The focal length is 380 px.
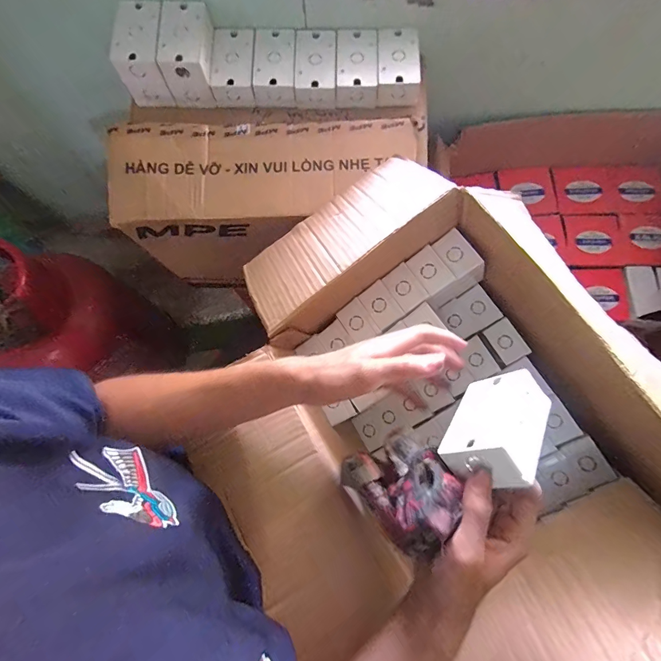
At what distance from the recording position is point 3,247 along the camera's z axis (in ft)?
2.266

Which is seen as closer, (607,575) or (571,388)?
(607,575)

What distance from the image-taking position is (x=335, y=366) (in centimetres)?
35.2

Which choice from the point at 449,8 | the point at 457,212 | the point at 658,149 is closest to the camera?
the point at 457,212

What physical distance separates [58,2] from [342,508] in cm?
58.1

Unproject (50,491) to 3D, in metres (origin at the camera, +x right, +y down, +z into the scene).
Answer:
(-0.169, 0.097, 0.228)

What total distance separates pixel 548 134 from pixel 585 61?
15.1 centimetres

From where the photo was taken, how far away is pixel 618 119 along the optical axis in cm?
78.6

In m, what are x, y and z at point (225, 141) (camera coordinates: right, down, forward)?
(-0.159, -0.287, 0.571)

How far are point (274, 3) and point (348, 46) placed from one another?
0.397ft

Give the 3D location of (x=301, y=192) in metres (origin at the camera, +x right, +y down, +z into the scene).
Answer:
(-0.043, -0.205, 0.561)

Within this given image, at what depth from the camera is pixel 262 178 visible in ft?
1.860

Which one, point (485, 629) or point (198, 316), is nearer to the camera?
point (485, 629)

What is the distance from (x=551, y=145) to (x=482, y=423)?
0.776 m

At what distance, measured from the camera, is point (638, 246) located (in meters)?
0.837

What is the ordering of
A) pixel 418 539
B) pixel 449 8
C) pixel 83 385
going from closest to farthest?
pixel 418 539, pixel 83 385, pixel 449 8

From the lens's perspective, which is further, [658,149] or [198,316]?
[198,316]

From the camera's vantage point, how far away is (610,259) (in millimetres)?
837

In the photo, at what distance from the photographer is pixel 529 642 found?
391mm

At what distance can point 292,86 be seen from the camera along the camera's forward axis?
1.856ft

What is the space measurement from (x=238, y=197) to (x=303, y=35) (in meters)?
0.275

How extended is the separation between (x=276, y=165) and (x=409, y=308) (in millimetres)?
292

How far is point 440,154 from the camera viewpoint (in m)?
0.771
